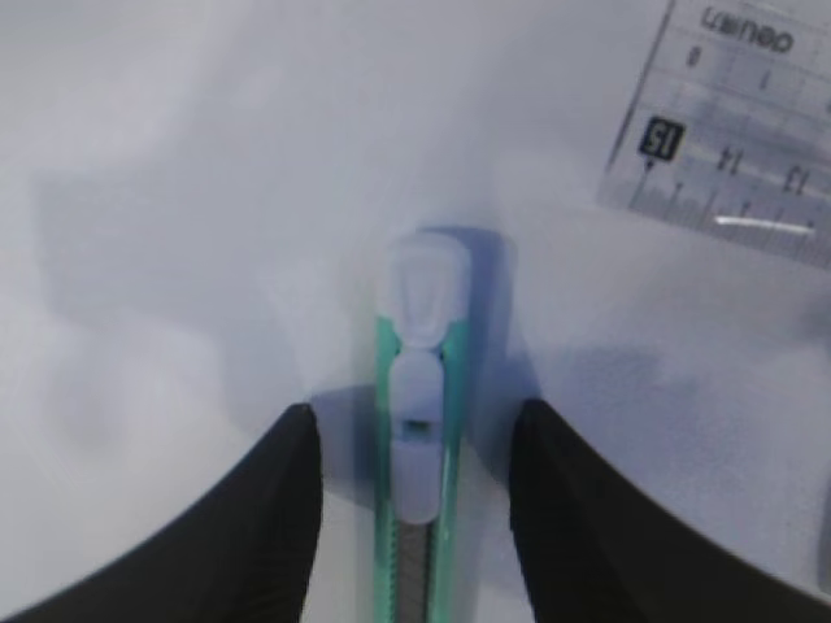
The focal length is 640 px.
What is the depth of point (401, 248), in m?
0.10
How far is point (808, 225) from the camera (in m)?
0.10
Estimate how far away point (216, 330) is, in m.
0.12
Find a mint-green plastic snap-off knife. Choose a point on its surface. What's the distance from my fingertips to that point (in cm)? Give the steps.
Where the fingertips would meet: at (411, 421), depth ≈ 12.1 cm
Mint-green plastic snap-off knife: at (425, 284), depth ≈ 10.3 cm
Ahead = object depth − fingertip depth = 10.3 − 12.1 = -1.8 cm
Right of the fingertips ≈ 0.2 cm
Down from the fingertips ≈ -2.6 cm
Straight-line distance = √(ahead² + right² + down²) = √((-1.8)² + 0.2² + (-2.6)²) = 3.2 cm
